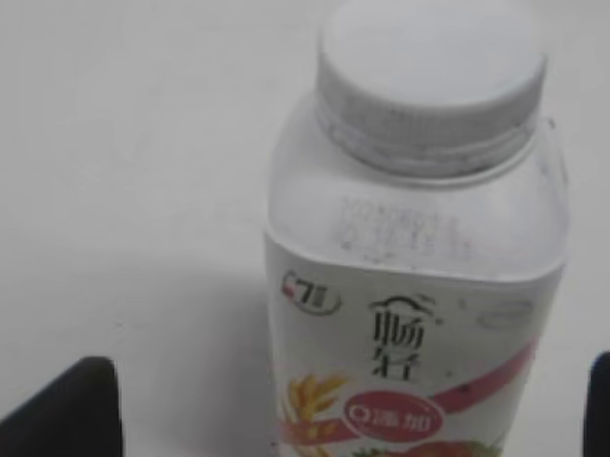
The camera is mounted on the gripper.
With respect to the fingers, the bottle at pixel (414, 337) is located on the right.
